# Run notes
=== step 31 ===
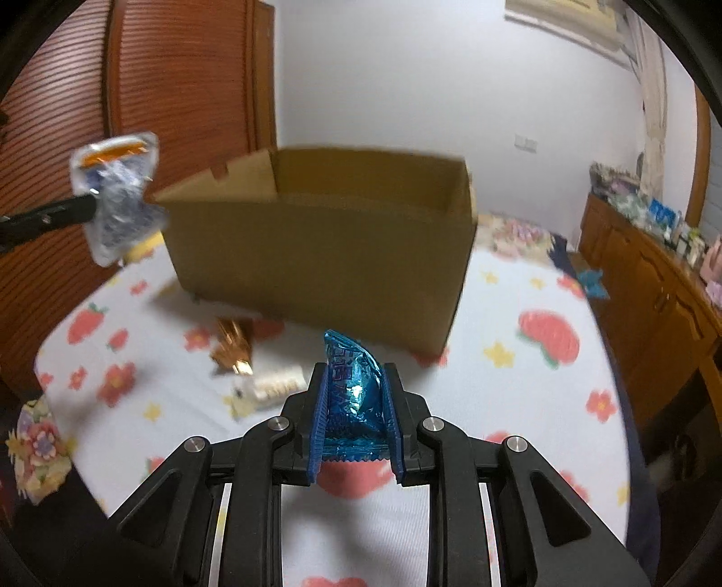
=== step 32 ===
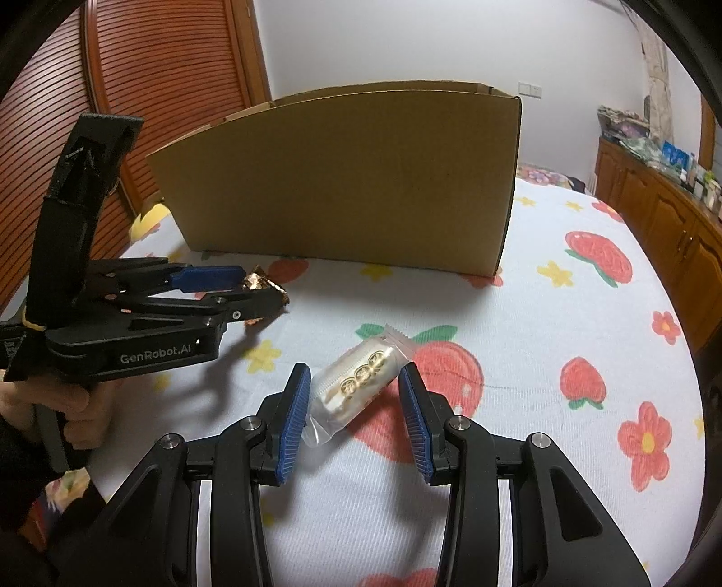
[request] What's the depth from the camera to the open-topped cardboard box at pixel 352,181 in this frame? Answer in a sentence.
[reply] I'd estimate 157mm.
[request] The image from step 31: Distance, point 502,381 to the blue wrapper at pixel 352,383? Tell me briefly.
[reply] Around 155mm, point to point.
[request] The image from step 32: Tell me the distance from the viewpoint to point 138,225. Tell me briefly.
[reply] 521mm, roughly.
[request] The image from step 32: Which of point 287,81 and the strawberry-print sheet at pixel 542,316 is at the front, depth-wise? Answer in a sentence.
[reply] The strawberry-print sheet at pixel 542,316 is in front.
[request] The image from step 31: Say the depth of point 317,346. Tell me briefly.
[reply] Around 234mm.
